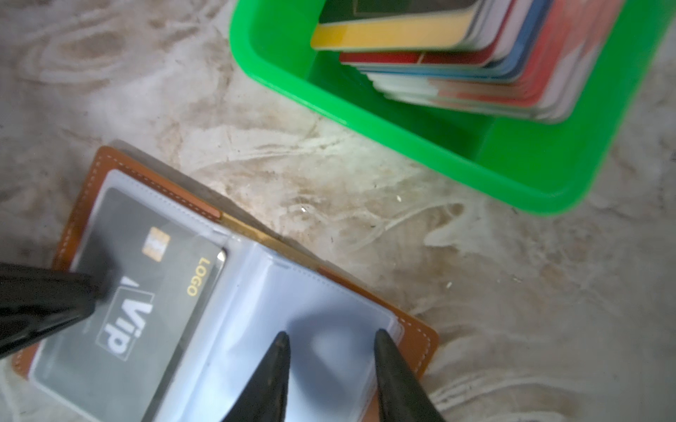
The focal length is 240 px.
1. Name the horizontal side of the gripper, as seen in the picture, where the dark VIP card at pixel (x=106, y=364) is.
Left.
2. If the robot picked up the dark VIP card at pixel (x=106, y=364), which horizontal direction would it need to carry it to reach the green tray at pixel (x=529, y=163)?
Right.
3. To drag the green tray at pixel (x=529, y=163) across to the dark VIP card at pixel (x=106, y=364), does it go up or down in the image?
Down.
